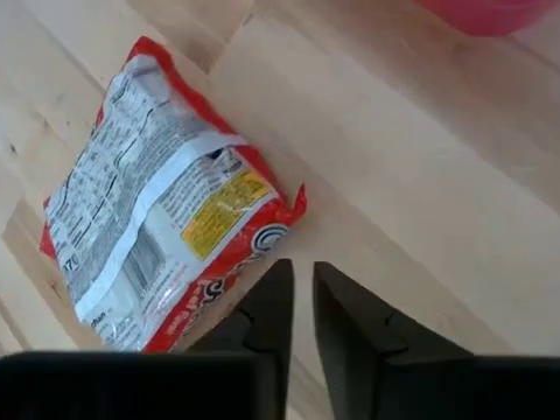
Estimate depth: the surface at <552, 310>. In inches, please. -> 5.1
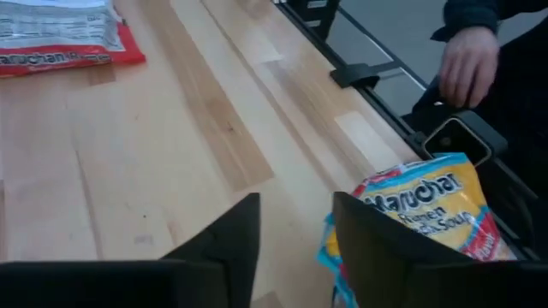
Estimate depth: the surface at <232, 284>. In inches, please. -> 2.4
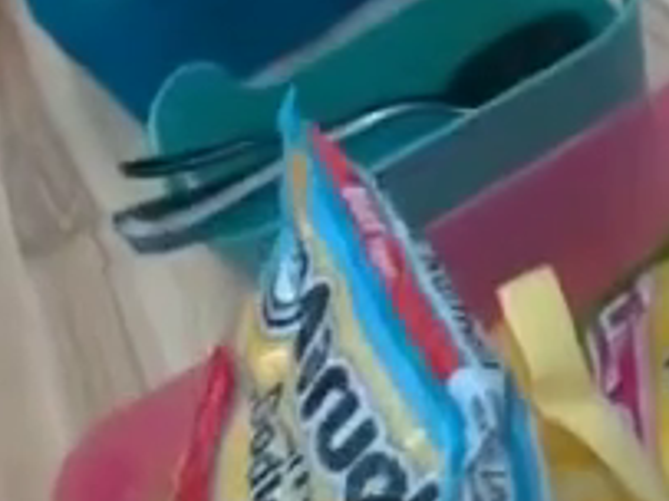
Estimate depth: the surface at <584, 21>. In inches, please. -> 14.6
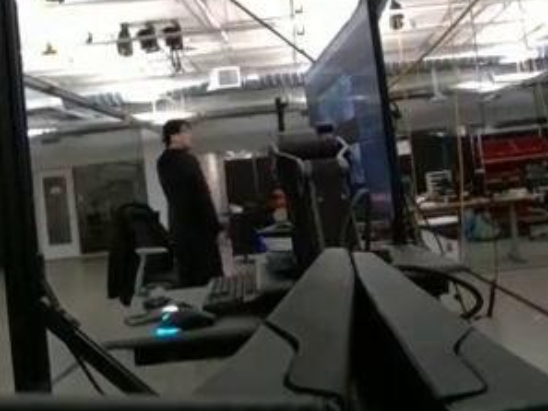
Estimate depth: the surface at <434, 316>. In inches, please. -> 3.1
